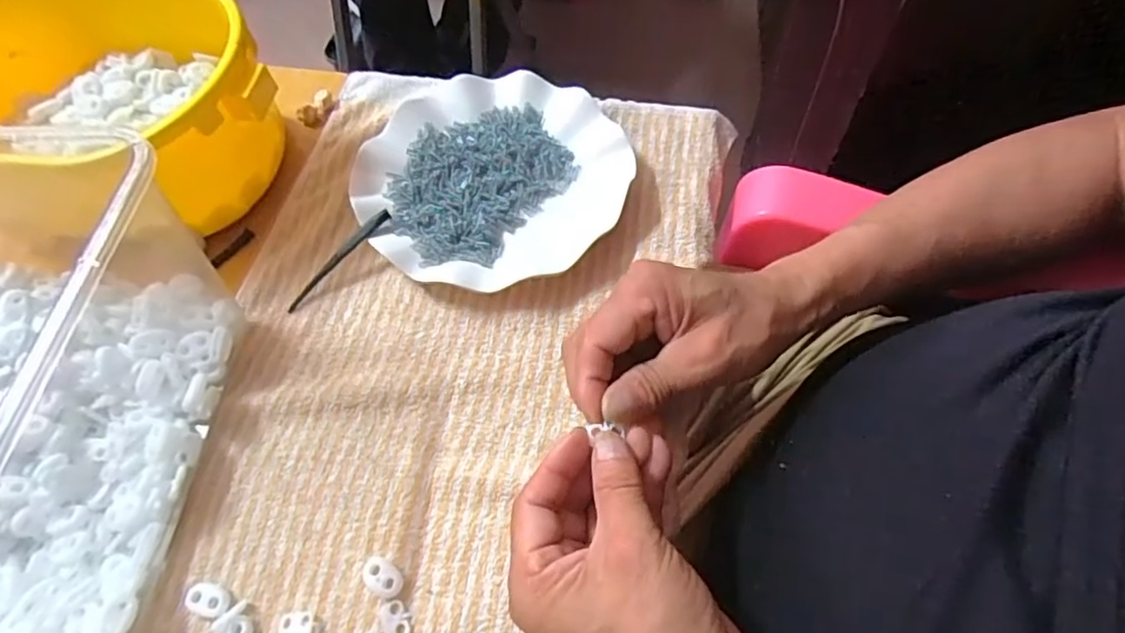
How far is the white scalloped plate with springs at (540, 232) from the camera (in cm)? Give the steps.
Opposite edges: (349, 179), (633, 179)
Actual size ≈ 19.8 cm
Size in pixels = 633 - 349 = 284 px
Focal length ≈ 610 px
Distance from the camera = focal length * actual size / size in pixels = 610 * 19.8 / 284 = 42.5 cm
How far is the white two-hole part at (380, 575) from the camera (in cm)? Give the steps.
Opposite edges: (383, 557), (383, 598)
Actual size ≈ 2.1 cm
Size in pixels = 598 - 557 = 41 px
Distance from the camera = focal length * actual size / size in pixels = 610 * 2.1 / 41 = 31.2 cm
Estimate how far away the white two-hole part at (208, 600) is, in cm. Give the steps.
Opposite edges: (184, 600), (232, 600)
Actual size ≈ 2.5 cm
Size in pixels = 232 - 184 = 48 px
Distance from the camera = focal length * actual size / size in pixels = 610 * 2.5 / 48 = 31.8 cm
